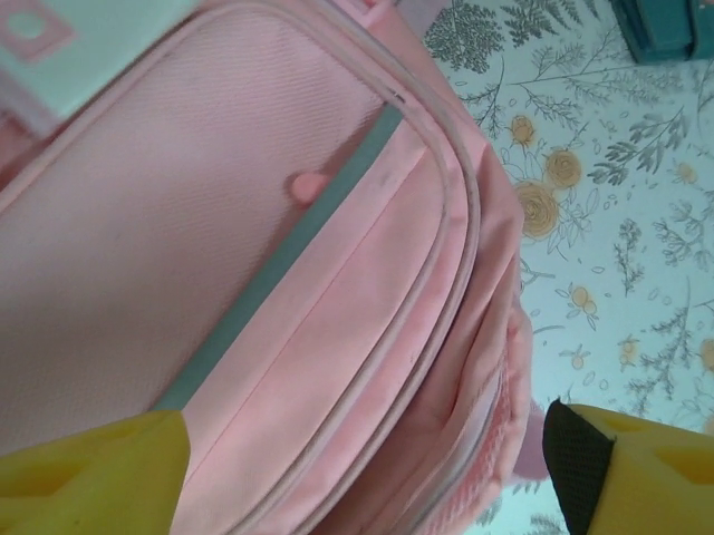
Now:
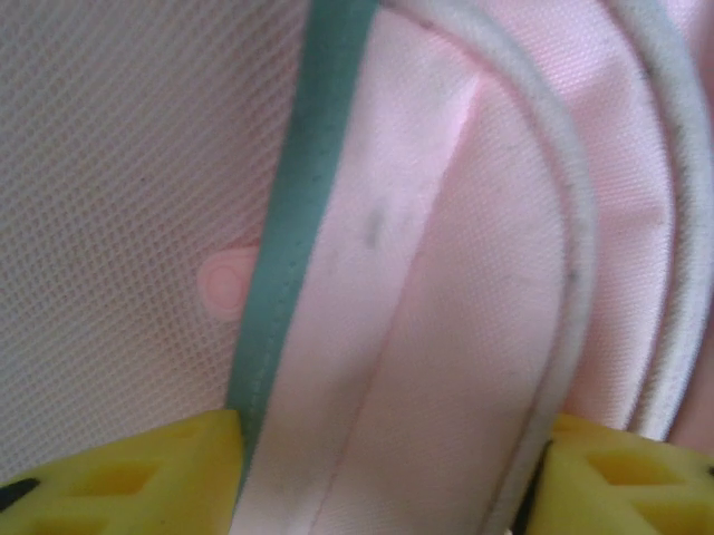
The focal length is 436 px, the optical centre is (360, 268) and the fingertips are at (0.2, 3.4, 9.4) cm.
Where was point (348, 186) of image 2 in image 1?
[380, 162]
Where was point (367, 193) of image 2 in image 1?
[385, 167]
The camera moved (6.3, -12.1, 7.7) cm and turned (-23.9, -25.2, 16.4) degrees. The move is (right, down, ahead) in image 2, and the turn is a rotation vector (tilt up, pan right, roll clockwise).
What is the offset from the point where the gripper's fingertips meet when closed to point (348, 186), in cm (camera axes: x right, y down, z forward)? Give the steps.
Match in image 1: (380, 162)
Lens distortion: small
With the camera's turn undone = (380, 162) rotated by (23.9, 25.2, -16.4) degrees = (543, -135)
Parallax in y = -135 - 186 = -321 px
Pixels from centre = -135 - 268 = -403 px
Depth = (focal length × move down - pixels from centre × move ahead) / parallax = (436 × (-12.1) - (-403) × 7.7) / (-321) = (-5275.6 - (-3103.1)) / (-321) = -2172.5 / (-321) = 6.8 cm
Right of the camera = (x - centre x) × depth / focal length = (348 - 360) × 6.8 / 436 = -0.2 cm
Down from the camera = (y - centre y) × depth / focal length = (186 - 268) × 6.8 / 436 = -1.3 cm
From the fingertips = (right, down, depth) - fingertips = (-0.2, -1.3, 6.8) - (0.2, 3.4, 9.4) = (-0.4, -4.7, -2.6) cm
If I closed now, would that point be between the fingertips? no
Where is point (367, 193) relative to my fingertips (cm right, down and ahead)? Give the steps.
Match in image 1: (385, 167)
Lens distortion: small
With the camera's turn undone = (385, 167) rotated by (23.9, 25.2, -16.4) degrees = (552, -131)
Parallax in y = -131 - 193 = -324 px
Pixels from centre = -131 - 268 = -399 px
Depth = (focal length × move down - pixels from centre × move ahead) / parallax = (436 × (-12.1) - (-399) × 7.7) / (-324) = (-5275.6 - (-3072.3)) / (-324) = -2203.3 / (-324) = 6.8 cm
Right of the camera = (x - centre x) × depth / focal length = (367 - 360) × 6.8 / 436 = 0.1 cm
Down from the camera = (y - centre y) × depth / focal length = (193 - 268) × 6.8 / 436 = -1.2 cm
From the fingertips = (right, down, depth) - fingertips = (0.1, -1.2, 6.8) - (0.2, 3.4, 9.4) = (-0.1, -4.6, -2.6) cm
If I closed now, would that point be between the fingertips? no
